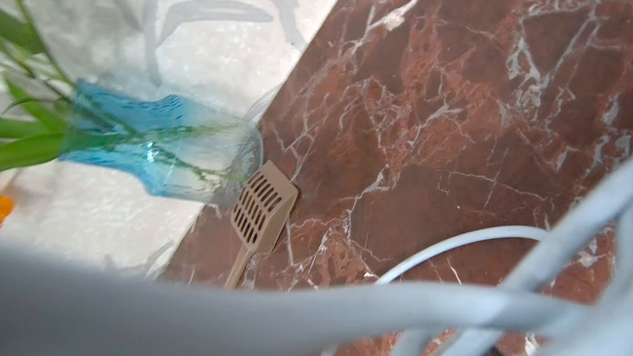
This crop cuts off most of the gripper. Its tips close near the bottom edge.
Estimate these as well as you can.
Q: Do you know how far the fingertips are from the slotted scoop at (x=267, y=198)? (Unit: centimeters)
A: around 27.1 centimeters
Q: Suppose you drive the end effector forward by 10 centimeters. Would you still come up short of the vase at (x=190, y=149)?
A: yes
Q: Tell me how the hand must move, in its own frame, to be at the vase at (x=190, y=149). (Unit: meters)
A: left by 0.203 meters, down by 0.028 meters, forward by 0.259 meters
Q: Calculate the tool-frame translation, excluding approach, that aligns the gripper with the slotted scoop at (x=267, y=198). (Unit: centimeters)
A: left by 10.8 centimeters, down by 8.0 centimeters
